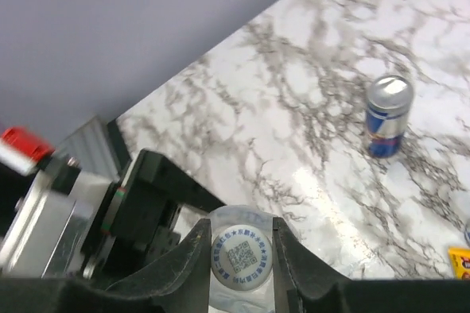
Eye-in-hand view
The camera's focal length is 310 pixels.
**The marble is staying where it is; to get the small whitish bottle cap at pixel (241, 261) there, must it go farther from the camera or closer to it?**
Farther

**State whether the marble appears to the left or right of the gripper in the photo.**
Right

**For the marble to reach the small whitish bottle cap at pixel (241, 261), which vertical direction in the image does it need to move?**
Down

